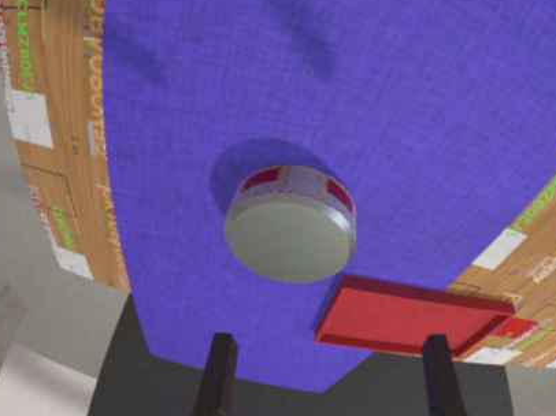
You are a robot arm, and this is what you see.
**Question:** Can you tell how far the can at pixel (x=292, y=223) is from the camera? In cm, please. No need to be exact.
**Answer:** About 20 cm.

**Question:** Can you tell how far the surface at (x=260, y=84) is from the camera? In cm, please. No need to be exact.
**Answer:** About 18 cm.

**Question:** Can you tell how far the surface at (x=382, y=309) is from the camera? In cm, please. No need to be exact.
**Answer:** About 31 cm.

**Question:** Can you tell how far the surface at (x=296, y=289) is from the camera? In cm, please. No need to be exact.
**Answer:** About 31 cm.

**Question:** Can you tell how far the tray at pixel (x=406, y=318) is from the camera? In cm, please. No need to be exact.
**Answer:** About 31 cm.

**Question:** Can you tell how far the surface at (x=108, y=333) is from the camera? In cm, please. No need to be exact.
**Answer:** About 231 cm.

